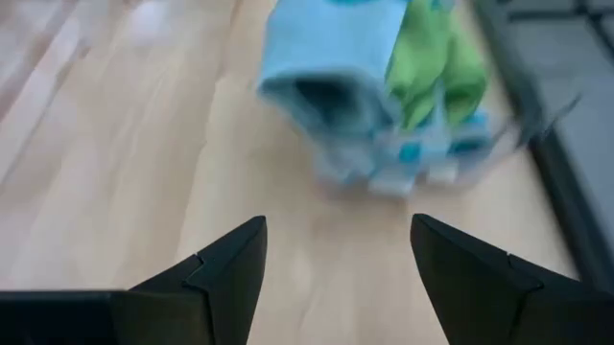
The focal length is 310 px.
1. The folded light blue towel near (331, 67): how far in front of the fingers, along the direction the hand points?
~10.9 centimeters
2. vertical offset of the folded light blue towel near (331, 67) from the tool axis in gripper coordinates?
up by 5.0 centimeters
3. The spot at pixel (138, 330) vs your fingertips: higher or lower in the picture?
lower
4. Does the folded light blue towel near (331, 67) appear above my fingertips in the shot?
yes
